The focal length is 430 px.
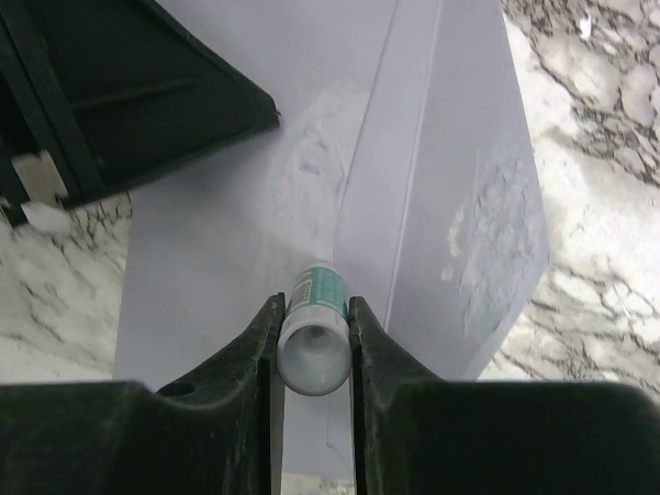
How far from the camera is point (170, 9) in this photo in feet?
0.565

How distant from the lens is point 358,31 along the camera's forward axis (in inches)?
6.87

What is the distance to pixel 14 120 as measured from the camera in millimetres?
98

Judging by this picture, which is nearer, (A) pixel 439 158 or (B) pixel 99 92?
(B) pixel 99 92

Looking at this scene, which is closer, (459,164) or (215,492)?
(215,492)

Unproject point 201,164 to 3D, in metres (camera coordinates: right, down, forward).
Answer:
(-0.052, -0.034, 0.176)

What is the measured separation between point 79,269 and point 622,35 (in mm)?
247

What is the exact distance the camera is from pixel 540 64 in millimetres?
177

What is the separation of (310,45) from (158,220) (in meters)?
0.094

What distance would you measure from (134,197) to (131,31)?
72mm

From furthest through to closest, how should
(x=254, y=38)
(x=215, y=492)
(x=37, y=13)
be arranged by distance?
(x=254, y=38) > (x=37, y=13) > (x=215, y=492)

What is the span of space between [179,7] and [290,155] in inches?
2.89

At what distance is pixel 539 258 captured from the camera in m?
0.183

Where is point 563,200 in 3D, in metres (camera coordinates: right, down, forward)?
(0.100, -0.020, 0.181)

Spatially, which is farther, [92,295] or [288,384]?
[92,295]

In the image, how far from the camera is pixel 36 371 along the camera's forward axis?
181mm

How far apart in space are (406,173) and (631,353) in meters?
0.130

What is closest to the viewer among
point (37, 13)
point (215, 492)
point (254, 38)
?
point (215, 492)

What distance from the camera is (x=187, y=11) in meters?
0.173

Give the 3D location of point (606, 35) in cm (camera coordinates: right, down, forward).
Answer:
(11.7, -8.9, 17.7)

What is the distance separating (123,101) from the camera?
0.122 metres

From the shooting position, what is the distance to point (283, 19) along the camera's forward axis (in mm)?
174

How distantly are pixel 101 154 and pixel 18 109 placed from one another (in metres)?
0.024
